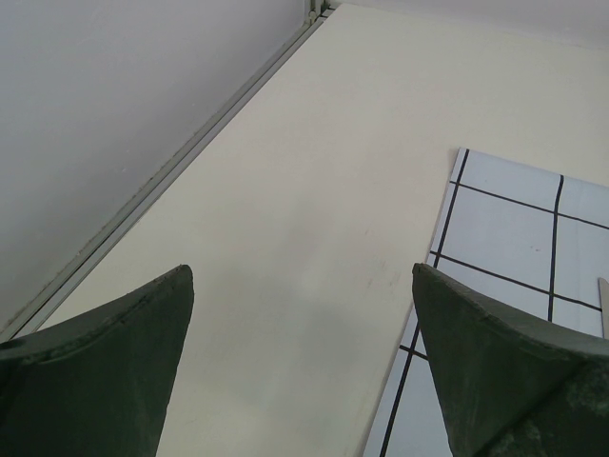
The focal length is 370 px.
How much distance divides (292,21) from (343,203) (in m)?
0.363

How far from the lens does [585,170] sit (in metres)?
0.346

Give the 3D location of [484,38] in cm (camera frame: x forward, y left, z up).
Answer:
(49.6, -24.0, 25.8)

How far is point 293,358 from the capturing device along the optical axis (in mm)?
245

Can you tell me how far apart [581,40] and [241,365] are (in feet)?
1.917

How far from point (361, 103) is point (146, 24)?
22.3 cm

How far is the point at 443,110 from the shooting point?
402 millimetres

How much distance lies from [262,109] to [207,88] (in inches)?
3.00

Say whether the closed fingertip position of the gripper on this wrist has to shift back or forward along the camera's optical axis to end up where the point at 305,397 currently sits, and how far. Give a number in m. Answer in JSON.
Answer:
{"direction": "forward", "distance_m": 0.081}

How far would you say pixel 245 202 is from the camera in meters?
0.326

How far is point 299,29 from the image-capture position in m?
0.554

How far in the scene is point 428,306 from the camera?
0.132m

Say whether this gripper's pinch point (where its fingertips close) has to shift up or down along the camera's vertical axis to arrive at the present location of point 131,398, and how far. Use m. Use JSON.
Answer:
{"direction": "down", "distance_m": 0.026}

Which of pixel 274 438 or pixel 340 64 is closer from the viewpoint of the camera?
pixel 274 438

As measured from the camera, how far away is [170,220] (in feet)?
1.031

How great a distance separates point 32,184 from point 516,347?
0.326 metres

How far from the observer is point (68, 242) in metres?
0.322

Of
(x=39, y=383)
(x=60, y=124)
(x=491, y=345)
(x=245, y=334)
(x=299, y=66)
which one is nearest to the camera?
(x=39, y=383)

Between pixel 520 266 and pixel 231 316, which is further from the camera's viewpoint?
pixel 520 266

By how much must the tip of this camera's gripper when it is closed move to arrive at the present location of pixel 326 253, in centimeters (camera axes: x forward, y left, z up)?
(14.4, -1.8, -0.1)

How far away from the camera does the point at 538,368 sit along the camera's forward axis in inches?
2.74

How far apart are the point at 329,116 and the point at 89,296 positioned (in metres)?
0.281

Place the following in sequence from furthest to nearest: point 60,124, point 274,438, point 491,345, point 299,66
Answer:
1. point 299,66
2. point 60,124
3. point 274,438
4. point 491,345

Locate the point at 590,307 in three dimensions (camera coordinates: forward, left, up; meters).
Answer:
(0.263, -0.204, -0.057)

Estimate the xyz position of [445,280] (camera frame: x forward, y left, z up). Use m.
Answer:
(0.122, -0.046, -0.017)

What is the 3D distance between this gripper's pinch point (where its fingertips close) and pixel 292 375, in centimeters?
11.7

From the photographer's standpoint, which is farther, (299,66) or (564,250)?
(299,66)
